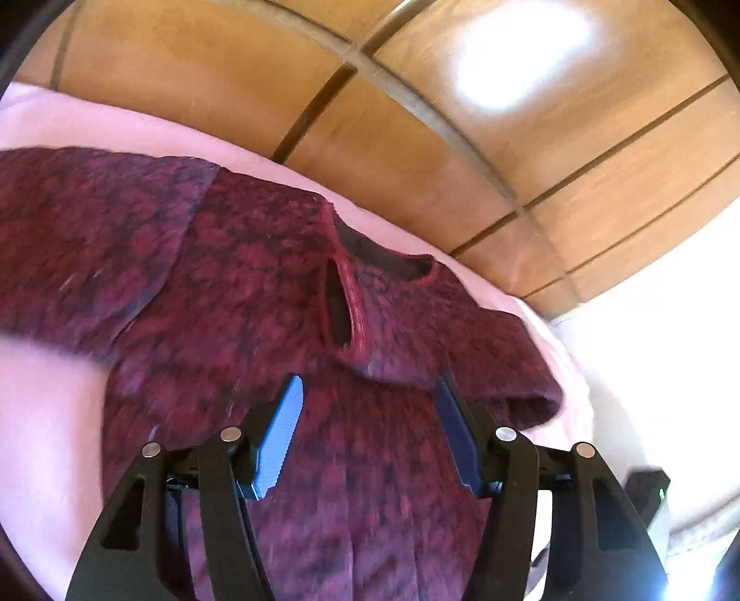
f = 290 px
The photo places point (410, 335) at a depth of 220 millimeters.
Comparing point (549, 311) with point (272, 121), the object at greater depth is point (549, 311).
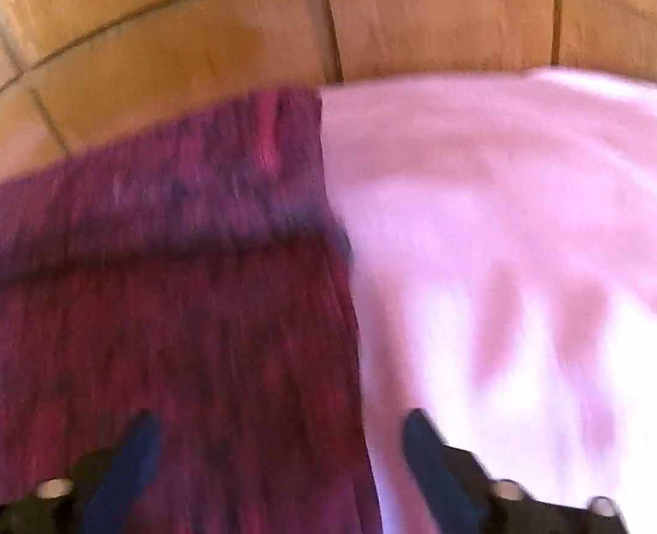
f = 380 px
The photo places point (440, 23) at a depth of 435 millimeters.
Comparing point (389, 229) with point (553, 340), the object at greater depth is point (389, 229).
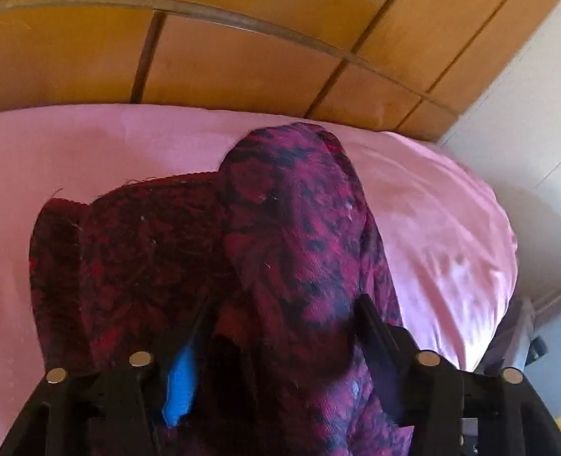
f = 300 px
The photo places point (300, 379) at a depth of 91 millimeters.
Comparing point (141, 390) with point (474, 231), the object at greater depth is point (474, 231).
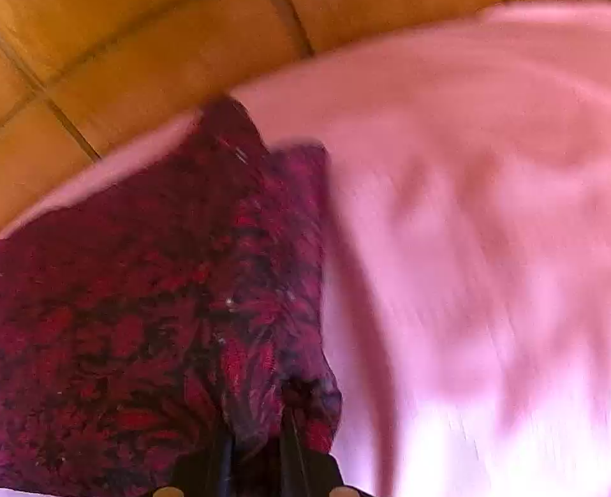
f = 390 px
The photo places point (1, 154) at a depth of 525 millimeters.
Comparing point (127, 66) with point (227, 358), the object at greater depth is point (127, 66).
